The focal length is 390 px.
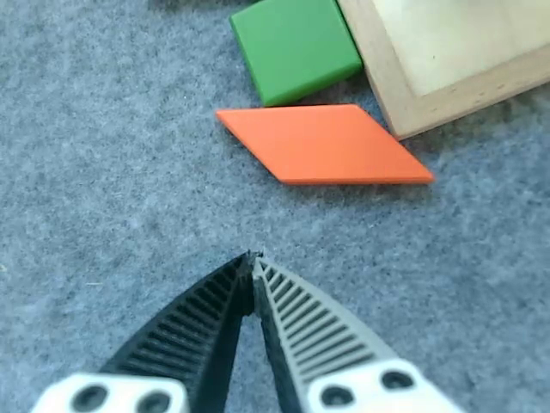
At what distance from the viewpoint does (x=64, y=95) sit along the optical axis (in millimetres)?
156

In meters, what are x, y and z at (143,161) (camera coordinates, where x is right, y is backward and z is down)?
(-0.050, -0.148, -0.018)

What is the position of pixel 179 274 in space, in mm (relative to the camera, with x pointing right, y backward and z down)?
(-35, -142, 24)

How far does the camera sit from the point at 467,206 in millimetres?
125

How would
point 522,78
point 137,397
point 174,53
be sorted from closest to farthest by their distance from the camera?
1. point 137,397
2. point 522,78
3. point 174,53

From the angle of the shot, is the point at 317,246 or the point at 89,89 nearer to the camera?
the point at 317,246

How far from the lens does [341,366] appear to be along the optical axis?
8.1 cm

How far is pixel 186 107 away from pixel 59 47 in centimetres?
6.3

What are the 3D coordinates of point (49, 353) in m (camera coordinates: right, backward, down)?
(-0.087, -0.149, 0.055)

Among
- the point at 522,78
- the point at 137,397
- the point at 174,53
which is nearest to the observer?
the point at 137,397

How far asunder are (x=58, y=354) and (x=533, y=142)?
18.3 centimetres

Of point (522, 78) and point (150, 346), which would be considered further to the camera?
point (522, 78)

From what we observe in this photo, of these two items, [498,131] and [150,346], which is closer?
[150,346]

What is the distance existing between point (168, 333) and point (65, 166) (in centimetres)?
9.5

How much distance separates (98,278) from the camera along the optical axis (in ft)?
0.485

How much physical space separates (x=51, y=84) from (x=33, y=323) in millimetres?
95

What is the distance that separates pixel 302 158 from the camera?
12.6 centimetres

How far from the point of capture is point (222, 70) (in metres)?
0.144

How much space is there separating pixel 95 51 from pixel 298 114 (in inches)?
3.54

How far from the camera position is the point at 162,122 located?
14.7 cm

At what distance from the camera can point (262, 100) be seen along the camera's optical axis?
13.1cm

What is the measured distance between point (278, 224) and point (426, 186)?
51 mm

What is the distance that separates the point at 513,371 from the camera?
119 mm
